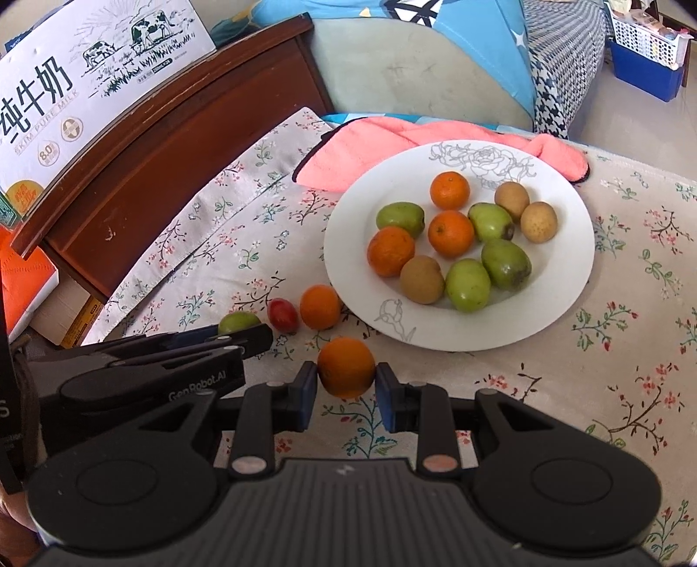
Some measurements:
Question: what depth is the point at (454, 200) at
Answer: about 0.23 m

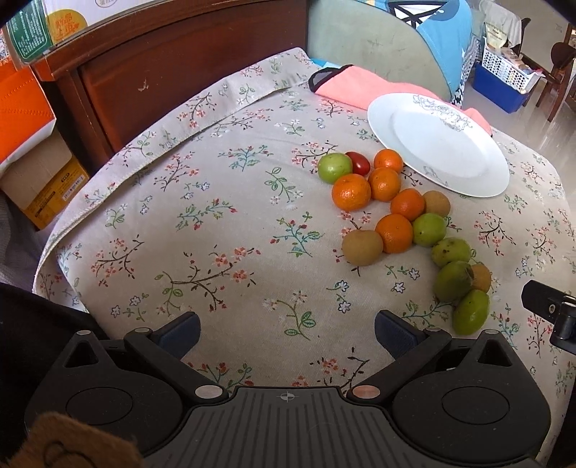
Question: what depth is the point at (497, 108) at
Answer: about 1.15 m

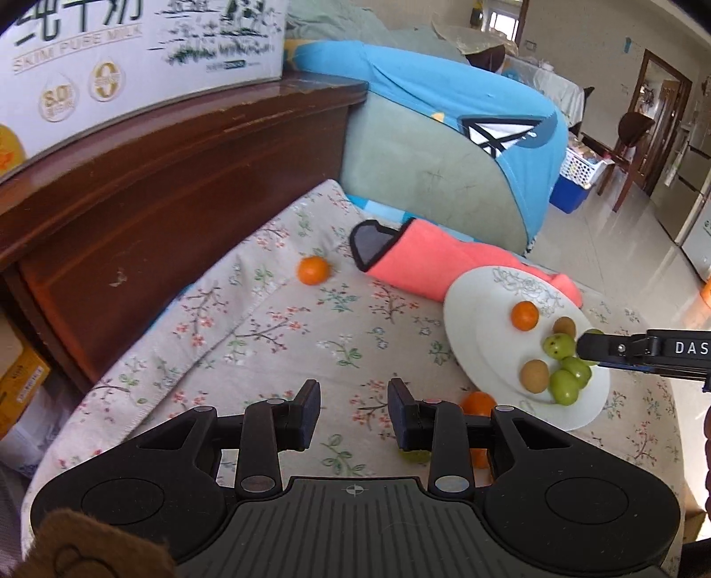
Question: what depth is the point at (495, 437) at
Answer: about 0.08 m

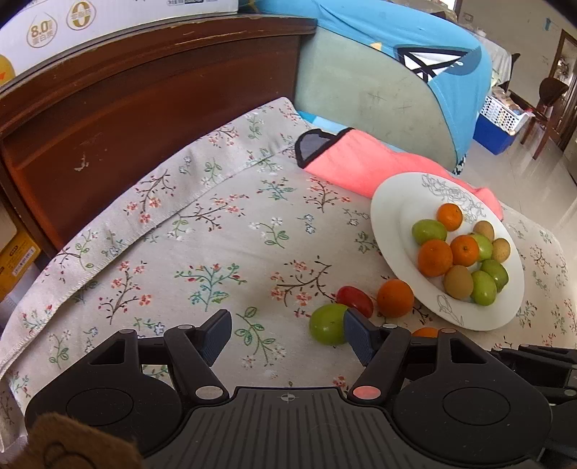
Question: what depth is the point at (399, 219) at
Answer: about 0.26 m

